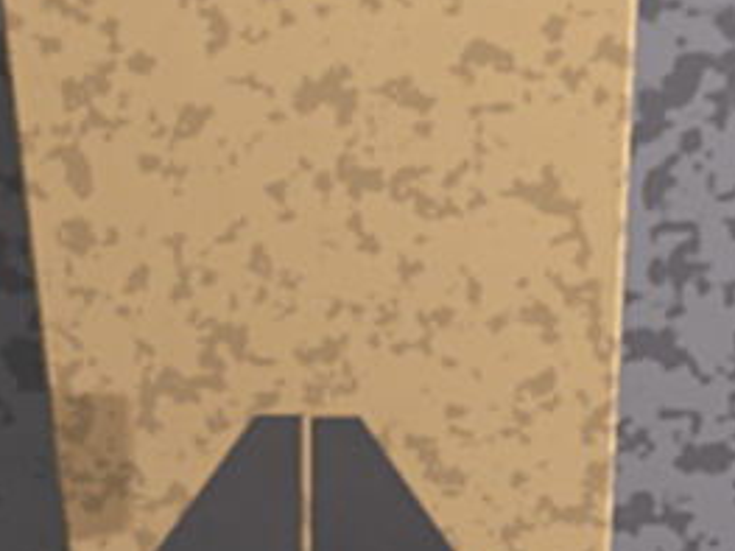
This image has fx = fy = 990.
Distance from the box seen at (331, 188) to the point at (501, 390), in centimeters? Just the number. 3.1
What's the spatial distance between the point at (537, 113) and the point at (543, 202), in centimeters? Just the number. 1.0
I want to know how far the box seen at (331, 188) is from the camera. I need it in centimeters. Just the number. 10.8
camera to the point at (537, 113) distance pls
I need it in centimeters. Just the number. 10.7
Find the depth of the point at (99, 373). I need it in centimeters. Just the number. 11.5
The point at (99, 373) and the point at (292, 476): distance, in centimeters? Just the number. 3.5
What's the distance from my viewpoint to the point at (543, 202), in centimeters? Just the number. 11.0
From the camera's point of view, is the point at (501, 390) more than 20 centimetres away? True or false? False.
